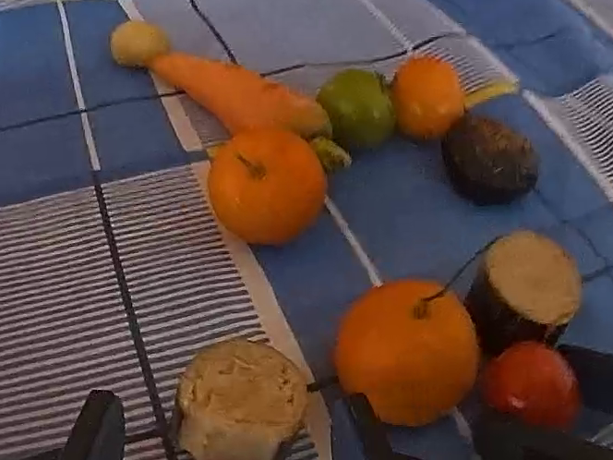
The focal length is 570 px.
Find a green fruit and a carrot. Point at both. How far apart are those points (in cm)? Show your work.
Green fruit: pixel (355, 97), depth ~ 20.9 cm
Carrot: pixel (242, 97), depth ~ 21.5 cm
Difference in the image plane ~ 4.4 cm
Depth difference = 21.5 - 20.9 = 0.6 cm
Distance = sqrt(difference in the image plane**2 + depth difference**2) = sqrt(4.4**2 + 0.6**2) = 4.4 cm
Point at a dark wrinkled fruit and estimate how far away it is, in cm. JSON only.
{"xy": [488, 160], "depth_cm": 19.6}
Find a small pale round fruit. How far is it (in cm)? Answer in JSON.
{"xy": [135, 43], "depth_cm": 25.1}
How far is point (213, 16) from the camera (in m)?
0.291
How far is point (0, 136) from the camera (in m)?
0.229
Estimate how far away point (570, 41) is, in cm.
29.3
